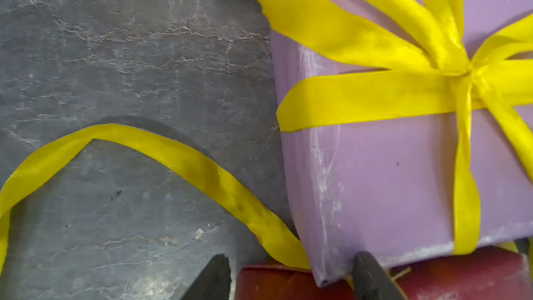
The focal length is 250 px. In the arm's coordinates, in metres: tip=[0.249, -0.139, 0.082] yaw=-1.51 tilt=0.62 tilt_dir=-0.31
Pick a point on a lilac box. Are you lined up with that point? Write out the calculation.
Lilac box: at (369, 175)
Where the gripper would land if lowered straight down: (260, 225)
Gap right in the image ≈ 0.032 m
Gap up in the image ≈ 0.033 m
Image right, in the arm's axes = (cos(yaw), sin(yaw)) = (cos(-1.51), sin(-1.51)) = (0.061, -0.998)
Image up, in the arm's axes = (-sin(yaw), cos(yaw)) = (0.998, 0.061)
Move = gap right × image right + gap up × image up = 0.032 × (0.061, -0.998) + 0.033 × (0.998, 0.061) = (0.035, -0.030) m
Goal = tip + move = (0.249, -0.139) + (0.035, -0.030) = (0.284, -0.169) m
Distance to move = √(0.035² + (-0.030)²) = 0.046 m
Lined up (within 0.02 m)? 0.046 ≥ 0.02, so no
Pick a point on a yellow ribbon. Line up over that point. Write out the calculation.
Yellow ribbon: at (430, 80)
Where the gripper would land if lowered straight down: (260, 225)
Gap right in the image ≈ 0.058 m
Gap up in the image ≈ 0.070 m
Image right, in the arm's axes = (cos(yaw), sin(yaw)) = (cos(-1.51), sin(-1.51)) = (0.061, -0.998)
Image up, in the arm's axes = (-sin(yaw), cos(yaw)) = (0.998, 0.061)
Move = gap right × image right + gap up × image up = 0.058 × (0.061, -0.998) + 0.070 × (0.998, 0.061) = (0.073, -0.054) m
Goal = tip + move = (0.249, -0.139) + (0.073, -0.054) = (0.322, -0.193) m
Distance to move = √(0.073² + (-0.054)²) = 0.091 m
Lined up before moving (within 0.02 m)? 0.091 ≥ 0.02, so no
